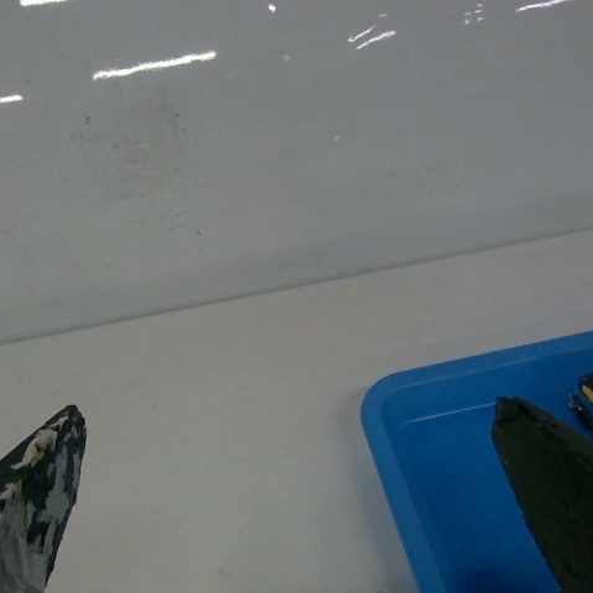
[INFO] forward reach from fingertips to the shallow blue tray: 18.9cm
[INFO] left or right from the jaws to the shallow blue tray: right
